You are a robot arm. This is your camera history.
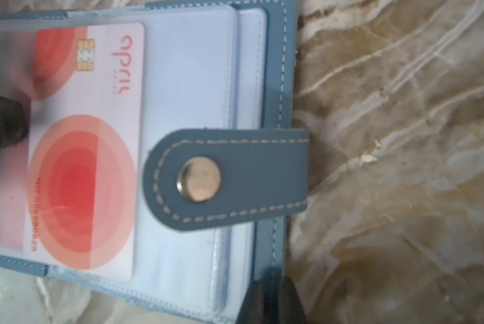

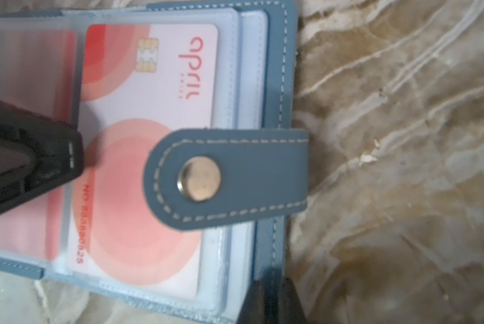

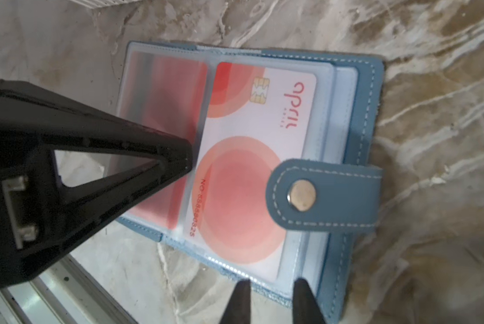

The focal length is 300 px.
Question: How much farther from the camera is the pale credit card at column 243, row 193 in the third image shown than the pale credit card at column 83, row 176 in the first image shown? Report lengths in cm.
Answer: 2.7 cm

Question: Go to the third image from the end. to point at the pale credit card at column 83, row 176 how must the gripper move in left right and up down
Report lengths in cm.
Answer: Left 6.9 cm, up 2.2 cm

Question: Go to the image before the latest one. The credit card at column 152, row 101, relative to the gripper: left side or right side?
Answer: Left

